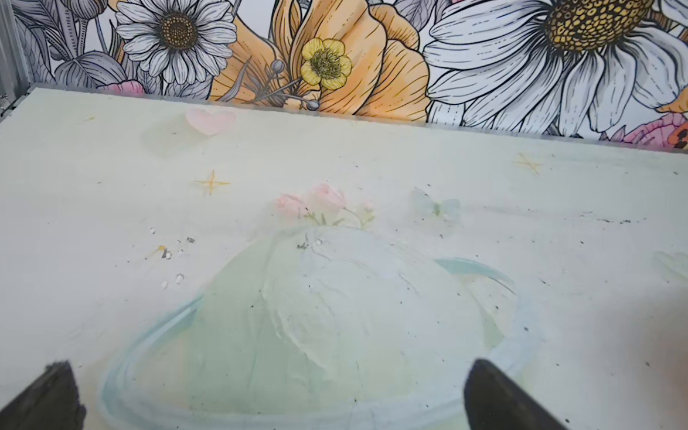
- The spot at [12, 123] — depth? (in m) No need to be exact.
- 0.32 metres
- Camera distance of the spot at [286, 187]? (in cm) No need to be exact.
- 34 centimetres
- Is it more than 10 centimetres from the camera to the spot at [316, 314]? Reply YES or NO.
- YES
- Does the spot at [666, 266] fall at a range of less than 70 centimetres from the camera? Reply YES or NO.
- YES
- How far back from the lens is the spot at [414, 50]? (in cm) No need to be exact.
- 45 centimetres
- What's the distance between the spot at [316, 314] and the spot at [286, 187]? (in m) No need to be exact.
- 0.12 metres
